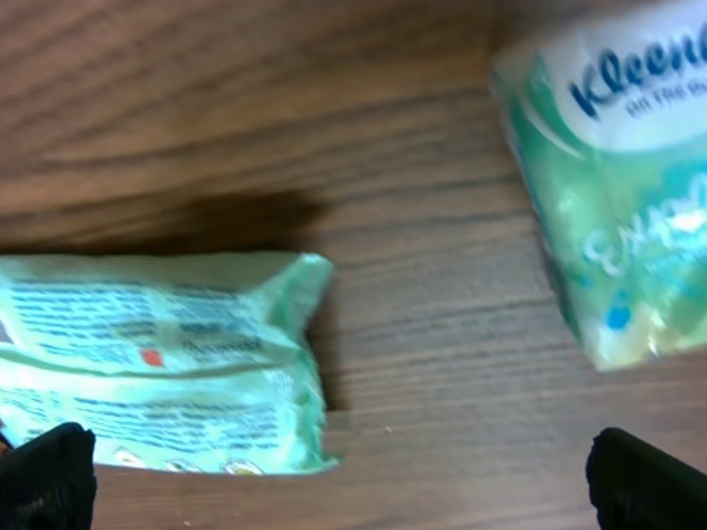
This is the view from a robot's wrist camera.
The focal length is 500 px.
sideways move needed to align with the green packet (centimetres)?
left by 5.6

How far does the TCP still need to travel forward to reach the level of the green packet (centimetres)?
3.9

